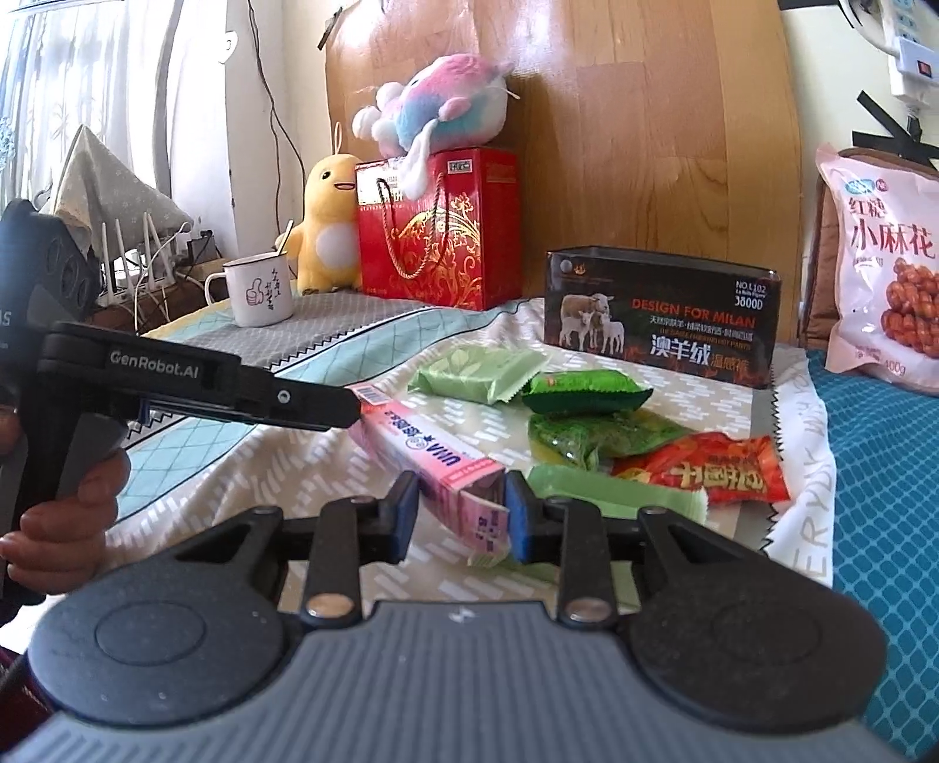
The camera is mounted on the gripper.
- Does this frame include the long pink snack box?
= yes
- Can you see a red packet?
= yes
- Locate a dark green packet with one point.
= (x=605, y=438)
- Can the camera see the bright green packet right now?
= yes
